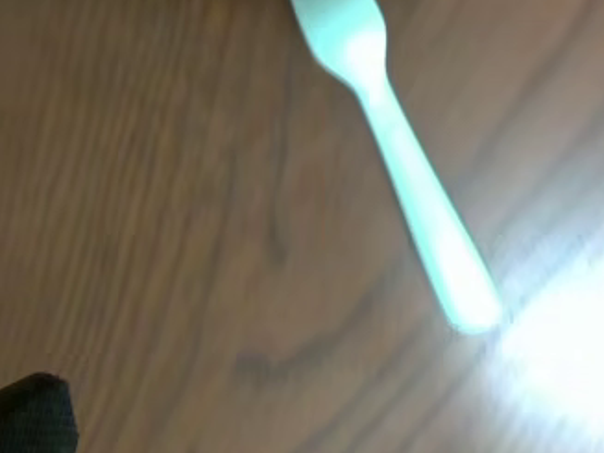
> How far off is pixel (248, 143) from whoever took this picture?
0.218 meters
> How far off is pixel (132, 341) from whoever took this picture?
0.253 meters
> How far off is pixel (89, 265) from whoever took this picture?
0.244 meters
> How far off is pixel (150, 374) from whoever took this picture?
0.258 meters
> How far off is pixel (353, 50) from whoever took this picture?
0.190 meters
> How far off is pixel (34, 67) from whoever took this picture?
0.220 meters
